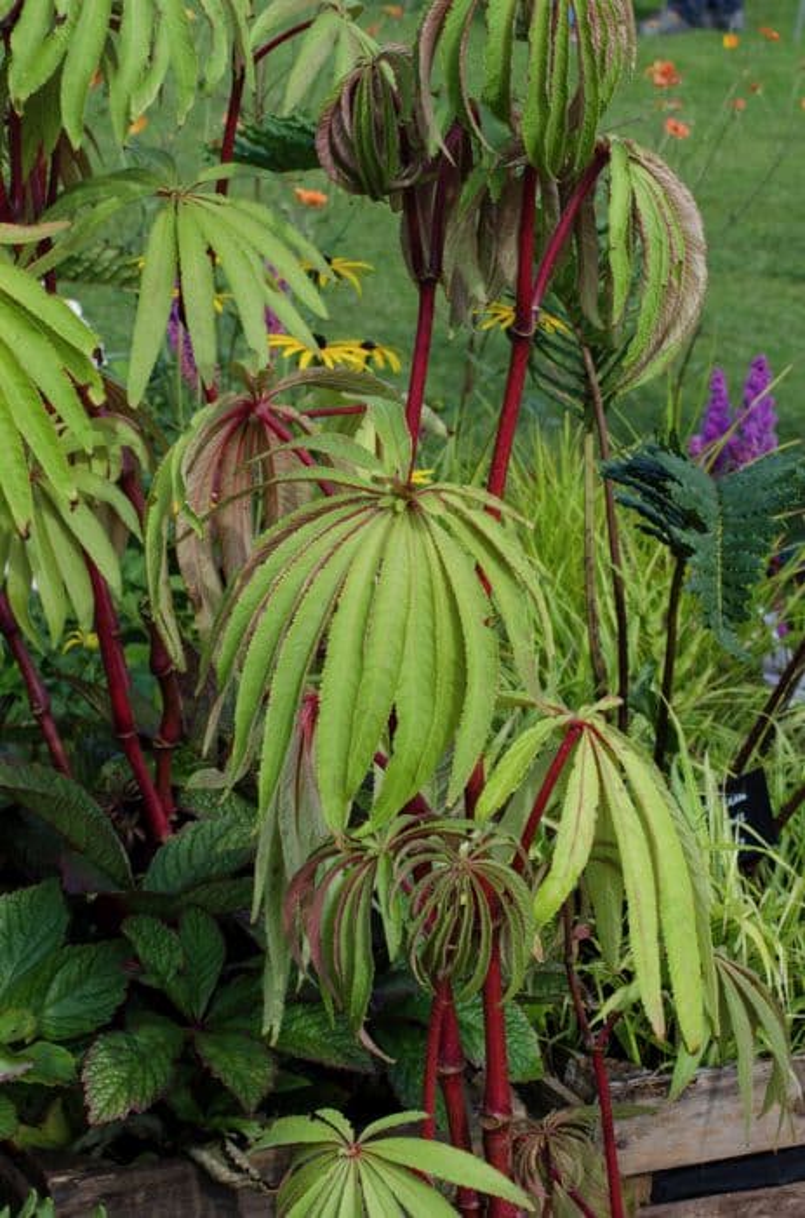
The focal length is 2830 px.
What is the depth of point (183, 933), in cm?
220.3
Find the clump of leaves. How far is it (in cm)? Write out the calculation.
Pixel: (374, 627)
Opposite edges: (329, 825), (399, 411)
Span in pixels = sqrt((399 - 329)^2 + (825 - 411)^2) = 420 px
Physical span ≈ 24.4 cm
Distance = focal length * physical span / span in pixels = 2830 * 24.4 / 420 = 164.4 cm
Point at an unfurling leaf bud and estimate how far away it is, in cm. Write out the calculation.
Pixel: (372, 127)
Opposite edges: (362, 194), (386, 47)
Span in pixels = sqrt((386 - 362)^2 + (194 - 47)^2) = 149 px
Physical span ≈ 9.5 cm
Distance = focal length * physical span / span in pixels = 2830 * 9.5 / 149 = 180.4 cm
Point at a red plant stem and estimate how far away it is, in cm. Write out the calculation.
Pixel: (612, 538)
Opposite edges: (585, 343), (626, 729)
Span in pixels = sqrt((626 - 585)^2 + (729 - 343)^2) = 388 px
Physical span ≈ 32.3 cm
Distance = focal length * physical span / span in pixels = 2830 * 32.3 / 388 = 235.6 cm
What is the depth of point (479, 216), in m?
1.857
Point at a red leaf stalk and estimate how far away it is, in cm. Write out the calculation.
Pixel: (532, 307)
Opposite edges: (491, 491), (602, 147)
Span in pixels = sqrt((602 - 491)^2 + (491 - 147)^2) = 361 px
Physical span ≈ 22.8 cm
Distance = focal length * physical span / span in pixels = 2830 * 22.8 / 361 = 178.7 cm
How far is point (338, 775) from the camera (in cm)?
164.1
